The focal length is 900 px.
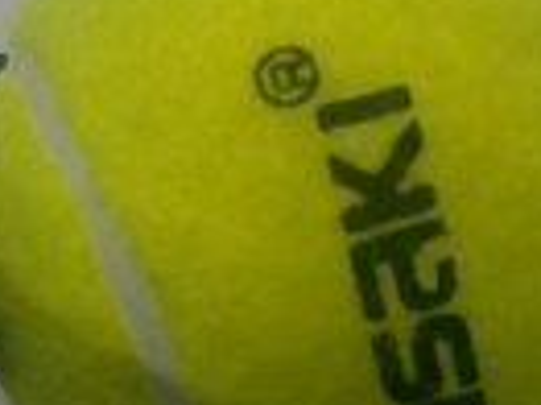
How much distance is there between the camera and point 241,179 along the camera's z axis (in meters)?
0.050

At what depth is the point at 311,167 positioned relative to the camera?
0.049m

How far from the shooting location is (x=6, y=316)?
2.47 inches

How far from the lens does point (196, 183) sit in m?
0.050

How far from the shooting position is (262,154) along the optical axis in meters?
0.049

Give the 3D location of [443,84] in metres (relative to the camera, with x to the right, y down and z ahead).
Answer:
(0.010, -0.007, 0.050)

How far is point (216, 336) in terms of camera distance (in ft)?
0.167

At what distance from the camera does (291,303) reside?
0.163ft

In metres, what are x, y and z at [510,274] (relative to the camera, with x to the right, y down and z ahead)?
(0.013, 0.004, 0.050)

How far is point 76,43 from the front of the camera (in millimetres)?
56

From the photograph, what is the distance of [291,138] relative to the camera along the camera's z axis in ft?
0.162

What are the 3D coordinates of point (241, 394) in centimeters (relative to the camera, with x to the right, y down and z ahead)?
(-0.2, 1.1, 5.2)
